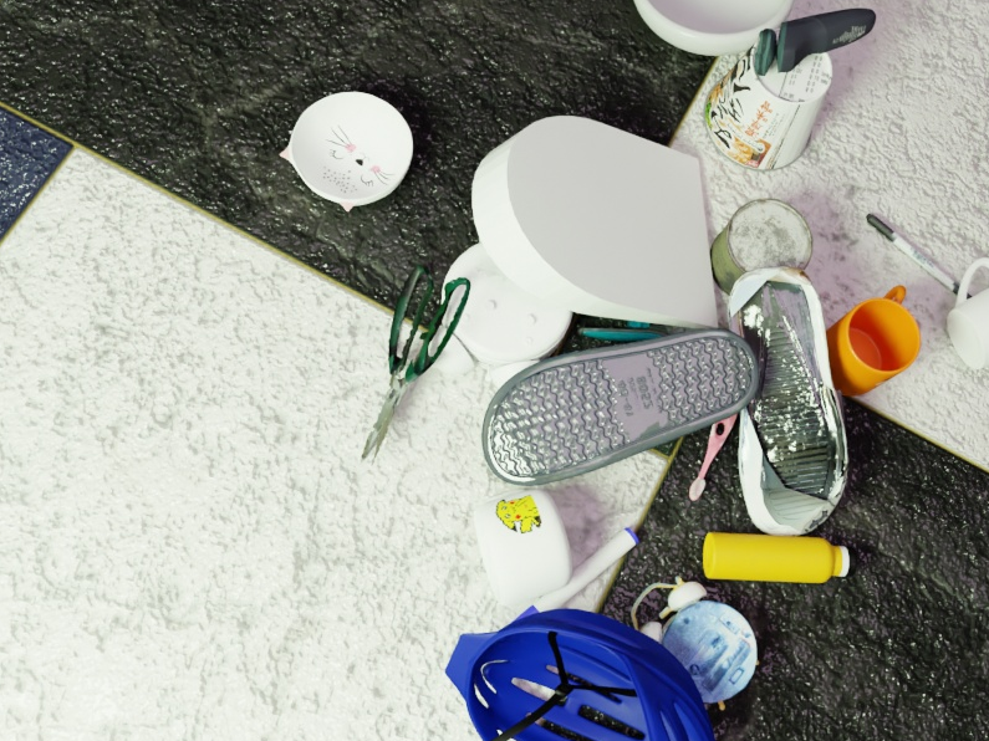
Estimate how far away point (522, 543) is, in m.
0.999
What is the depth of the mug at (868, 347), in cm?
115.0
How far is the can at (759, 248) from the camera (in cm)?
116.5
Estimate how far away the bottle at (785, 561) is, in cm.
109.2
